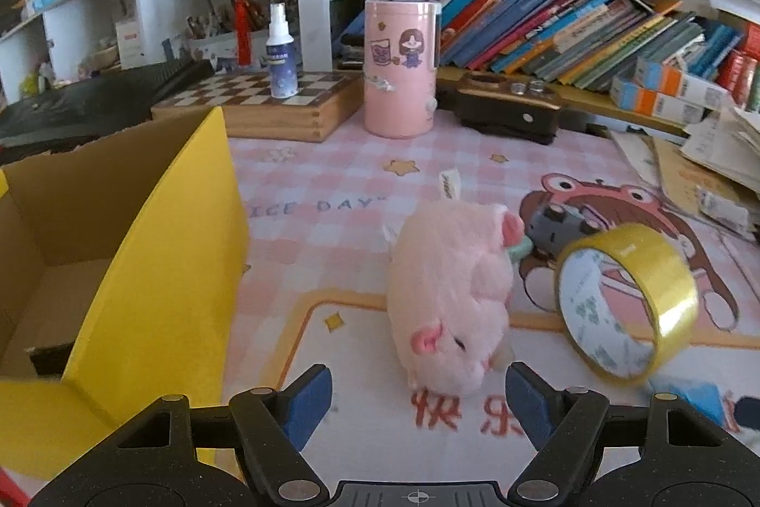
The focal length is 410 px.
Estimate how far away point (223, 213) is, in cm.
24.1
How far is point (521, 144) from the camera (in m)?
0.462
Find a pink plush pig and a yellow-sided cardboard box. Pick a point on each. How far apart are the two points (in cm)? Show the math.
Pink plush pig: at (454, 300), depth ≈ 19.8 cm
Yellow-sided cardboard box: at (146, 257), depth ≈ 13.9 cm
Offset in the image plane ≈ 13.0 cm
Depth offset = 19.8 - 13.9 = 5.9 cm
Straight-line distance = √(offset in the image plane² + depth offset²) = √(13.0² + 5.9²) = 14.3 cm
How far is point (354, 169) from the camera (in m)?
0.397
